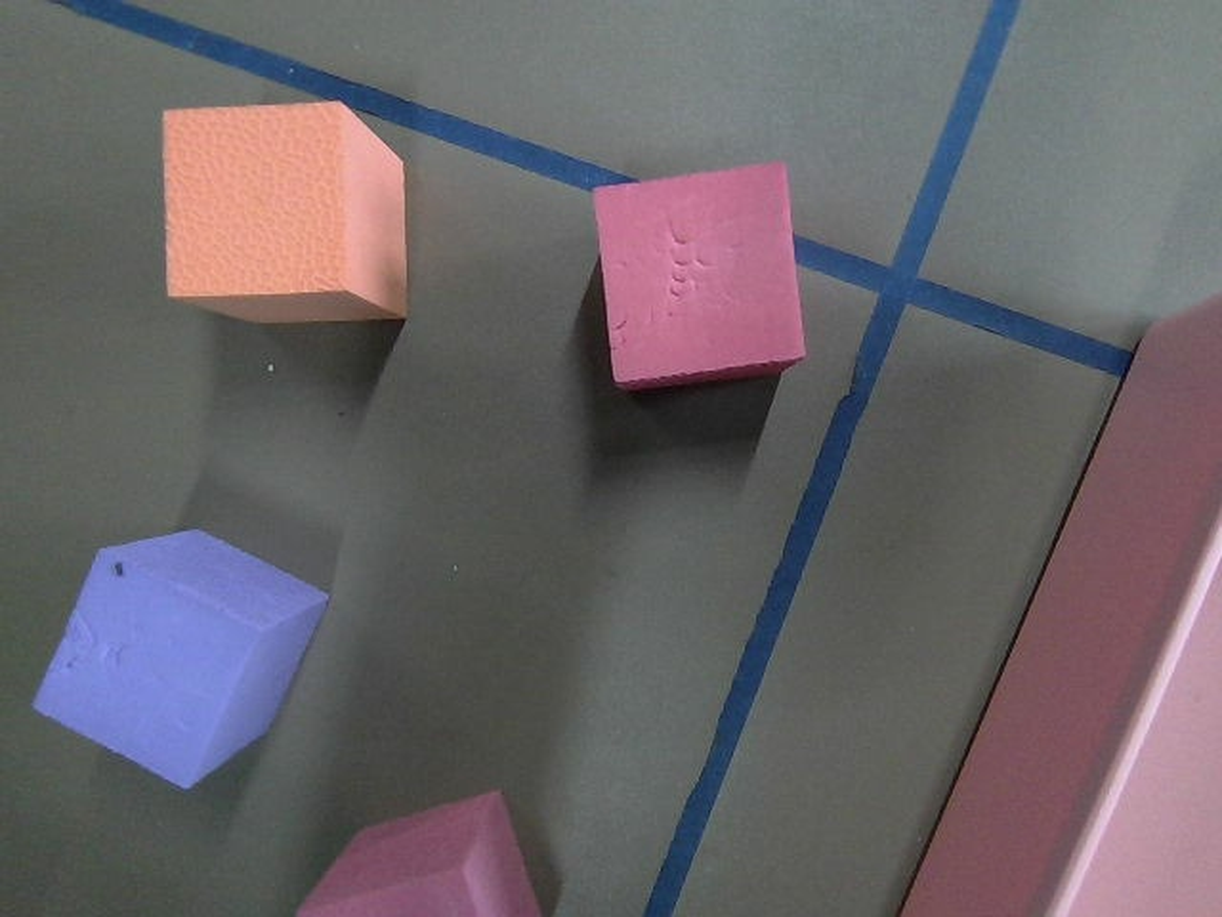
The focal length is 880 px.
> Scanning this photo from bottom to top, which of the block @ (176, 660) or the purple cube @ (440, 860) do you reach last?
the block
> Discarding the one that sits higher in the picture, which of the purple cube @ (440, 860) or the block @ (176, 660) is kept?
the purple cube
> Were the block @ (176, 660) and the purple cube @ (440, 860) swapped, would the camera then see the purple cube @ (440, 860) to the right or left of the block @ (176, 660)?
left
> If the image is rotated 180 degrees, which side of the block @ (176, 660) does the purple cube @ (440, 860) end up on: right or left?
left
